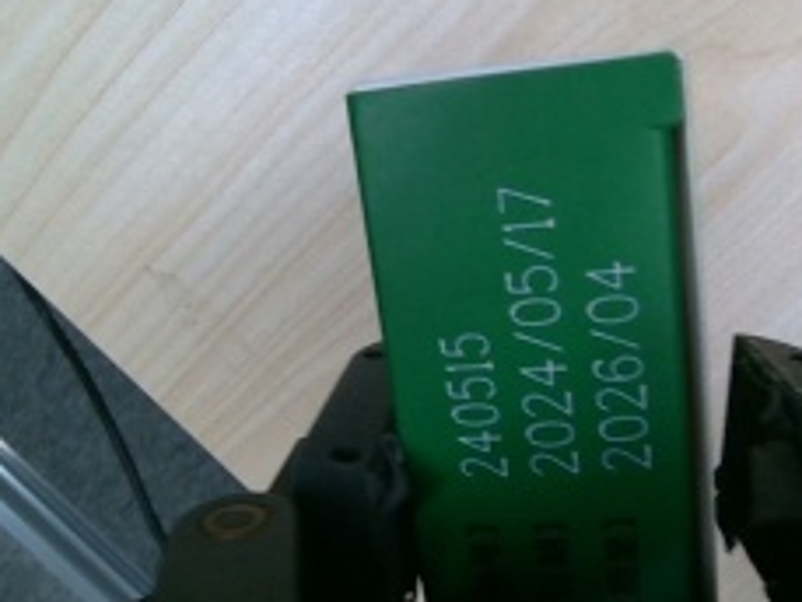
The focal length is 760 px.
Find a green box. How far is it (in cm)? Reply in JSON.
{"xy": [523, 162], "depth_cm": 7.1}
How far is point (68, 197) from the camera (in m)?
0.21
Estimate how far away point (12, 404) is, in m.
0.94
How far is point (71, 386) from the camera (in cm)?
93.0
